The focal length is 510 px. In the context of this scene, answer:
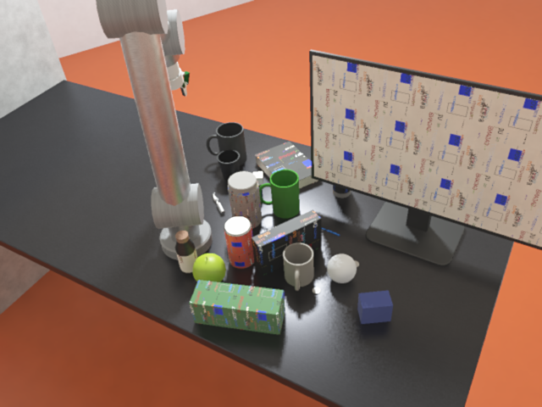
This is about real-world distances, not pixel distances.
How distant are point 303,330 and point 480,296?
0.413m

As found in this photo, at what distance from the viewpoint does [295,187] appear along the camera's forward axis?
1343 mm

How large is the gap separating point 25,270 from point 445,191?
5.953ft

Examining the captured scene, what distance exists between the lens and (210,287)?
1145mm

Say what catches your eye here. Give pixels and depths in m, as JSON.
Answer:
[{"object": "mug", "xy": [298, 271], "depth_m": 1.168}, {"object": "book", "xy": [286, 160], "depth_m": 1.539}, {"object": "box", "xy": [374, 307], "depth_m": 1.095}]

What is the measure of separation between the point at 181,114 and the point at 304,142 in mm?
1216

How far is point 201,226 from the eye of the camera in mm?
1347

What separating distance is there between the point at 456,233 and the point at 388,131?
0.342 m

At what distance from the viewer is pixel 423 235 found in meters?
1.306

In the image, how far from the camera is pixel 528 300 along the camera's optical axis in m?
2.040

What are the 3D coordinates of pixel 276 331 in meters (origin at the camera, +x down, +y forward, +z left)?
(0.278, 1.118, -0.012)

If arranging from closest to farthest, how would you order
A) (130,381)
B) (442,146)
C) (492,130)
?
(492,130) → (442,146) → (130,381)

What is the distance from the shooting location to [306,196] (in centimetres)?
146.3

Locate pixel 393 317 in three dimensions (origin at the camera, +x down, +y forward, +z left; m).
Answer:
(0.254, 1.140, -0.272)

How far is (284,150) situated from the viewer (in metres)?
1.578

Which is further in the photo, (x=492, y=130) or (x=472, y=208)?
(x=472, y=208)

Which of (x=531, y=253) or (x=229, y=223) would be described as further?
(x=531, y=253)

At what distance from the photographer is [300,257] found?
1.252m
